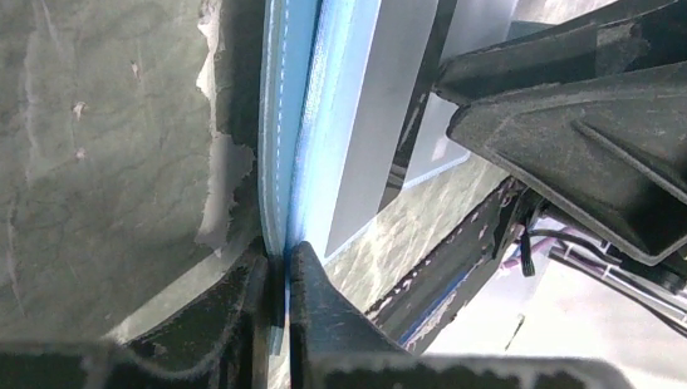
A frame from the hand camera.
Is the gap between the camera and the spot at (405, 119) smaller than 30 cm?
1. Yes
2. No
1

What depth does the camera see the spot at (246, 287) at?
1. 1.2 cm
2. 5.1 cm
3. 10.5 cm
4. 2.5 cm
3

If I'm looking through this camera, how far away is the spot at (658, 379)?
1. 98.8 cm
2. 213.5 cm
1

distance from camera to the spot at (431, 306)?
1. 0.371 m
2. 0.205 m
1

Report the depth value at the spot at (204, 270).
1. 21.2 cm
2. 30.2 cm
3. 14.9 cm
3

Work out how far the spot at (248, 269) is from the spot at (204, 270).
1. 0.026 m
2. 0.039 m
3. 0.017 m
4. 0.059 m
2

